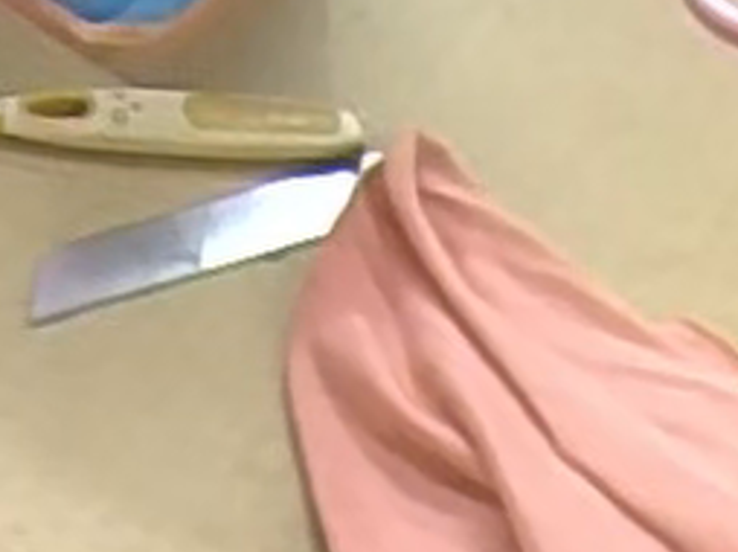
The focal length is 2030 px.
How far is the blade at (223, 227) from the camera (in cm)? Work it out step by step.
Endpoints: (31, 289), (354, 192)
Actual size ≈ 7.3 cm
Size in pixels = √((354 - 31)² + (289 - 192)²) = 337 px
Depth = focal length · actual size / size in pixels = 2030 · 7.3 / 337 = 44.0 cm
